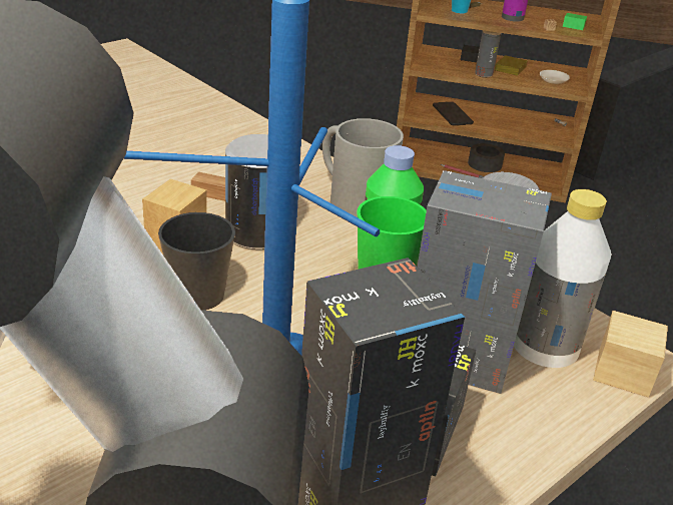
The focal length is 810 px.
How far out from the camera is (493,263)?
667 mm

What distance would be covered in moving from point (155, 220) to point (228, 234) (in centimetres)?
10.5

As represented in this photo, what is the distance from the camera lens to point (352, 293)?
0.497 m

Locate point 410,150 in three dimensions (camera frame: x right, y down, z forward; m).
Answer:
(0.076, -0.106, 0.842)

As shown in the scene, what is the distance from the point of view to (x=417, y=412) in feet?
1.700

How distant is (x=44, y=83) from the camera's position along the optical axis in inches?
12.55

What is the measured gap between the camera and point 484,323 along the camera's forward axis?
2.300ft

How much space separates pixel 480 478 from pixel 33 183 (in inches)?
18.80

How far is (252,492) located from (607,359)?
466mm

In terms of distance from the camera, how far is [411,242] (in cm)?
76.7

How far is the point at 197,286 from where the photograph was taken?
777mm

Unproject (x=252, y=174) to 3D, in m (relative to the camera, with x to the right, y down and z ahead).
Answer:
(-0.087, -0.081, 0.840)

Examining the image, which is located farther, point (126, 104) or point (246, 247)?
point (246, 247)

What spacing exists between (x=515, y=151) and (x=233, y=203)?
2059 mm

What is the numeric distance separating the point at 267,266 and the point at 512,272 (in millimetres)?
202

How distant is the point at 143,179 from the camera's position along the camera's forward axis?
1007 mm

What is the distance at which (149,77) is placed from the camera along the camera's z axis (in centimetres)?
127.6

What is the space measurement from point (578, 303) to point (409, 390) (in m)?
0.288

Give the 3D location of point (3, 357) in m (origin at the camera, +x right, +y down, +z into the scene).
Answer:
(-0.304, 0.095, 0.724)
